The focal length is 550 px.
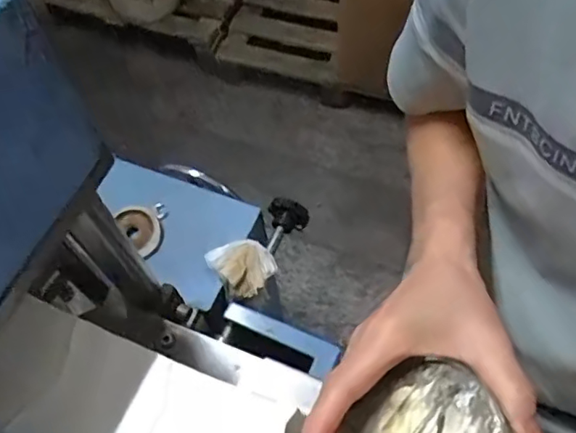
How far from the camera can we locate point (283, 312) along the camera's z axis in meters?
1.507

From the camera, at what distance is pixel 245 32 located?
6.098ft

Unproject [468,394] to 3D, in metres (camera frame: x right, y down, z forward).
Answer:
(0.096, 0.095, 0.296)

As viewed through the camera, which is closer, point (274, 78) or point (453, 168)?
point (453, 168)

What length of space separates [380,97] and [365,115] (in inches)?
4.08

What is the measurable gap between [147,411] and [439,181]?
26.6 cm

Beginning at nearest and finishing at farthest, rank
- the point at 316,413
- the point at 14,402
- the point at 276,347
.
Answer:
the point at 316,413 → the point at 14,402 → the point at 276,347

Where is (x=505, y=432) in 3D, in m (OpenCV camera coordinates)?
(0.109, 0.108, 0.278)

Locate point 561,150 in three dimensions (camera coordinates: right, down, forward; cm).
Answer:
(14.6, -3.5, 29.6)

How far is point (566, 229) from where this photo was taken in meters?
0.331

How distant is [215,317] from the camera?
27.88 inches

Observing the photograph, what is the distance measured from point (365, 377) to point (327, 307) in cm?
123.7

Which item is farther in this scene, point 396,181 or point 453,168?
point 396,181

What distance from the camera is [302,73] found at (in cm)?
181.4

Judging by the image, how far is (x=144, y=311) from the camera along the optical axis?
1.757ft

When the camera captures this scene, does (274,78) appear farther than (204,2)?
No

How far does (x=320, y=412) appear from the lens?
294 millimetres

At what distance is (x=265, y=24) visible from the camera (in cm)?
186.3

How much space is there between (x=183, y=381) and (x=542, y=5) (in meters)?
0.323

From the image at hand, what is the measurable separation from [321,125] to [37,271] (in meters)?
1.507

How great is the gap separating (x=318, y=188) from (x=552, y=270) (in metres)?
1.360

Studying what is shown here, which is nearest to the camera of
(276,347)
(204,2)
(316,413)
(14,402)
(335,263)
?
(316,413)

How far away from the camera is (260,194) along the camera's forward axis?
1616 millimetres
